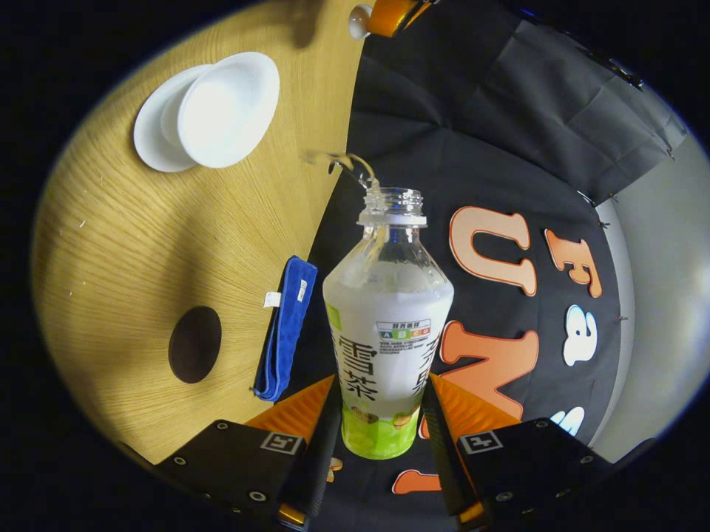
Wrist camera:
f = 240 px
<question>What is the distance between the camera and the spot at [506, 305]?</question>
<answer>Close to 52.5 centimeters.</answer>
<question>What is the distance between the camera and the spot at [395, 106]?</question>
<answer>Close to 62.3 centimeters.</answer>
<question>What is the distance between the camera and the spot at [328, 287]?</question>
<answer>Close to 9.4 centimeters.</answer>
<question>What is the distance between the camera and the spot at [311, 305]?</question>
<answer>Close to 55.8 centimeters.</answer>
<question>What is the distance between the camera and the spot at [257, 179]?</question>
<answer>Close to 27.1 centimeters.</answer>
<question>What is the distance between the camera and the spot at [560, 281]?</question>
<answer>Close to 55.7 centimeters.</answer>
